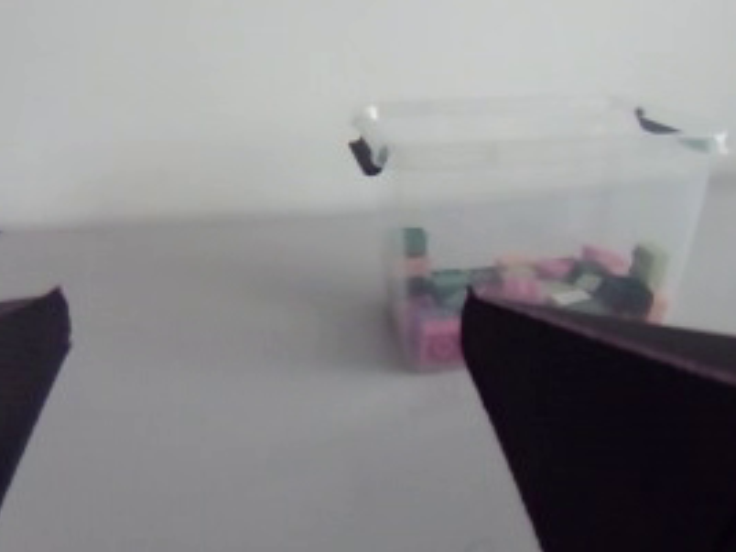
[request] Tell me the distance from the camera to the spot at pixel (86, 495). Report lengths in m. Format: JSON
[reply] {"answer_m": 0.333}
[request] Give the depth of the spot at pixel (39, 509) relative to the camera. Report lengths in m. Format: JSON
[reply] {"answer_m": 0.316}
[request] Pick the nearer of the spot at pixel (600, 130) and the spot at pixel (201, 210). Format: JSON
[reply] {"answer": "spot at pixel (600, 130)"}
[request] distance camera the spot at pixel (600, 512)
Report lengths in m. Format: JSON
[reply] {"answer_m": 0.079}
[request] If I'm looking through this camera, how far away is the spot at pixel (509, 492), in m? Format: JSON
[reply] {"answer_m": 0.353}
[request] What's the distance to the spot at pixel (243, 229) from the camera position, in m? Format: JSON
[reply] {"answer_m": 0.770}
